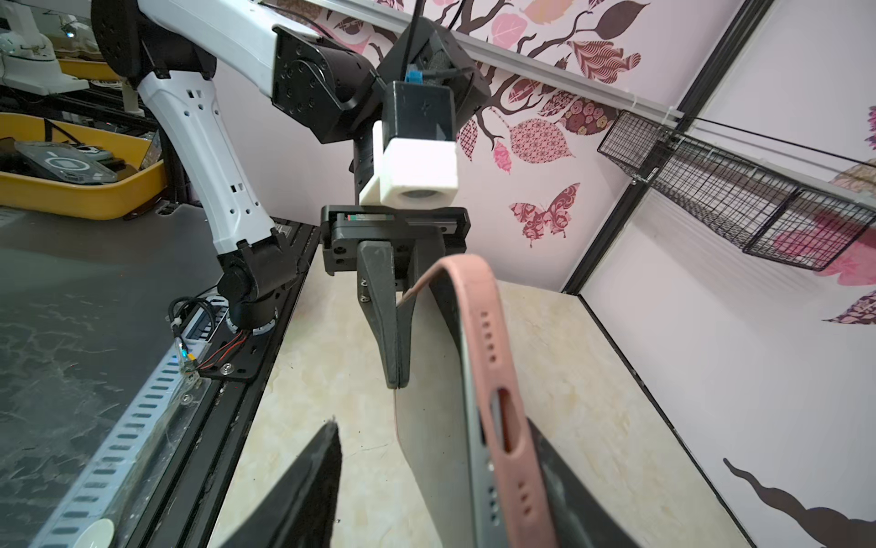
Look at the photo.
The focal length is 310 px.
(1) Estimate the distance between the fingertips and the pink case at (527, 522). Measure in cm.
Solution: approximately 4.0 centimeters
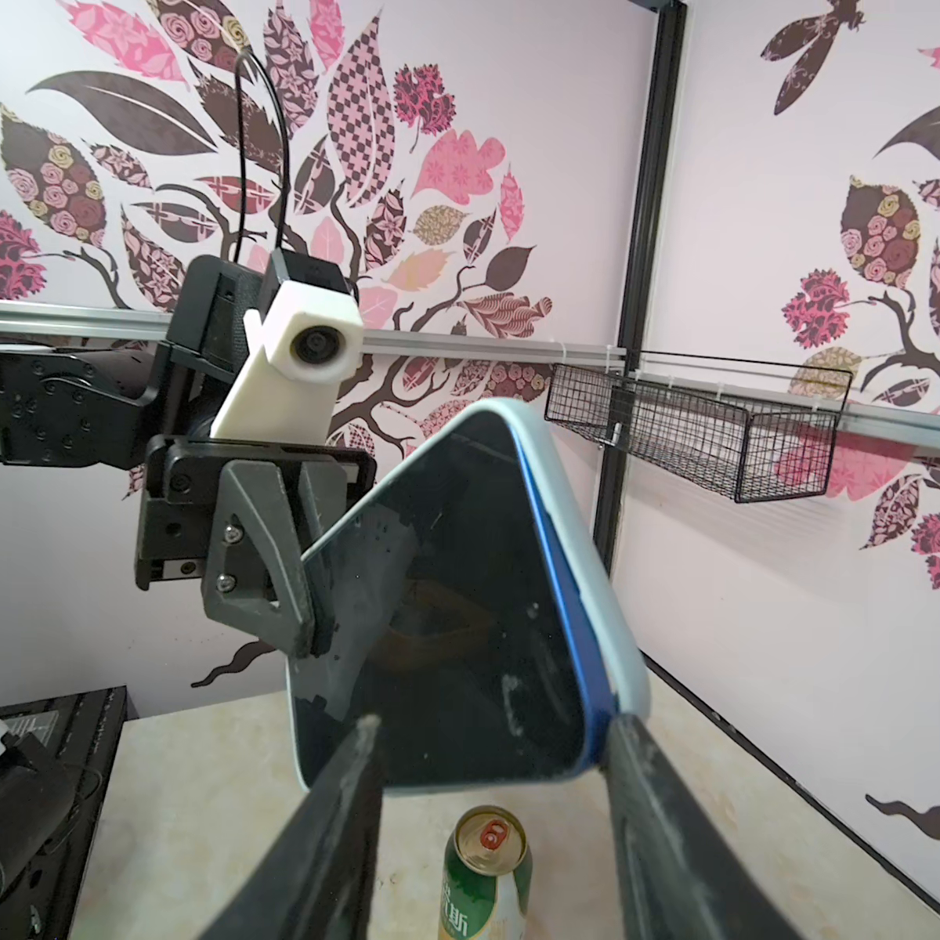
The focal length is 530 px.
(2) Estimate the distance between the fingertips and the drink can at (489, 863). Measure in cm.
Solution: approximately 35.6 centimeters
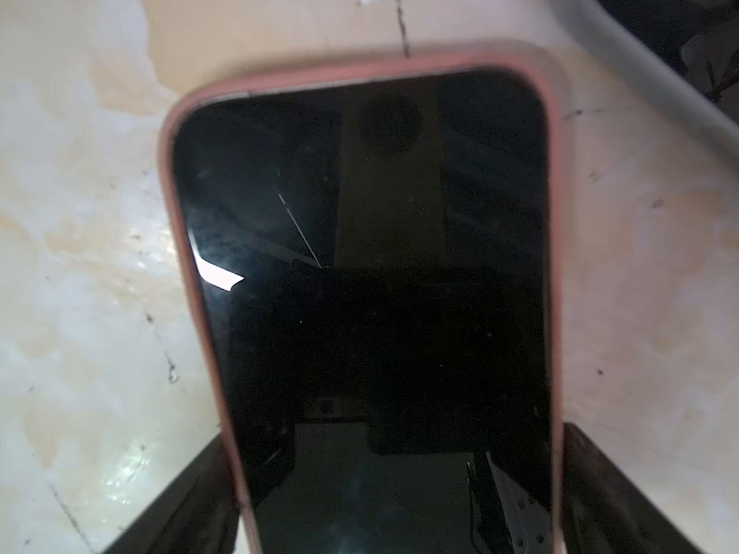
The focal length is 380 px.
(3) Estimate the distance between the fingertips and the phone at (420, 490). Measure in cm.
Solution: approximately 1.2 centimeters
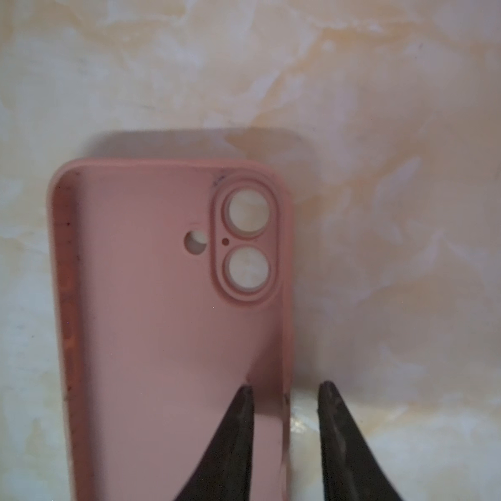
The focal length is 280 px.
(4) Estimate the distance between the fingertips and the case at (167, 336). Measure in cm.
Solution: approximately 4.5 centimeters
